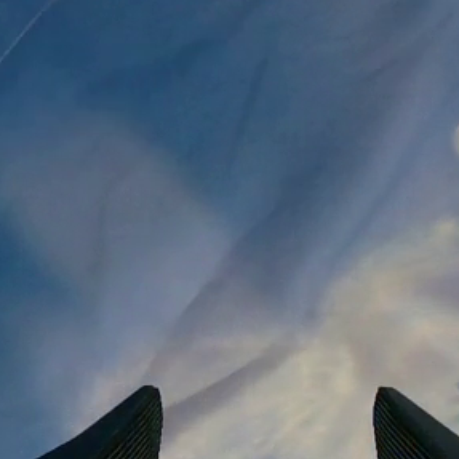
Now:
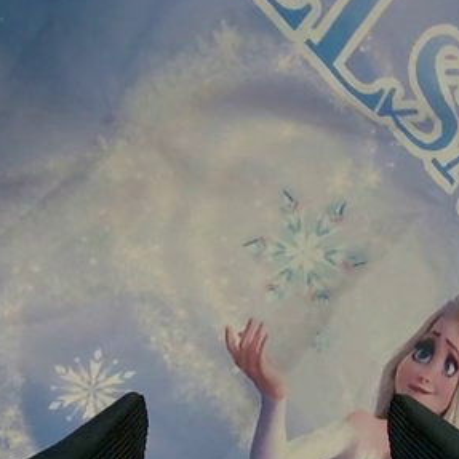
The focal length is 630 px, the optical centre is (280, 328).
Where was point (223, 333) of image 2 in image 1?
out of view
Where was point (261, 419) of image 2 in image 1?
out of view
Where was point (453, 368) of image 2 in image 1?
out of view
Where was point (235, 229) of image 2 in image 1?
hidden
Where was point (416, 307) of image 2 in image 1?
out of view
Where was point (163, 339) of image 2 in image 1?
out of view
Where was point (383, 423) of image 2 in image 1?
out of view
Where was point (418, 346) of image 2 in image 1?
out of view
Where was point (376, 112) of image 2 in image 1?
out of view
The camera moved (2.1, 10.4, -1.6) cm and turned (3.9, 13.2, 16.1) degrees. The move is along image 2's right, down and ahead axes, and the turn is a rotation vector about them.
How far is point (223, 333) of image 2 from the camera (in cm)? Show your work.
Match in image 1: out of view, so can't triangulate
Depth: about 33.9 cm
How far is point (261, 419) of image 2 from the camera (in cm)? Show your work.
Match in image 1: out of view, so can't triangulate
Depth: about 36.5 cm
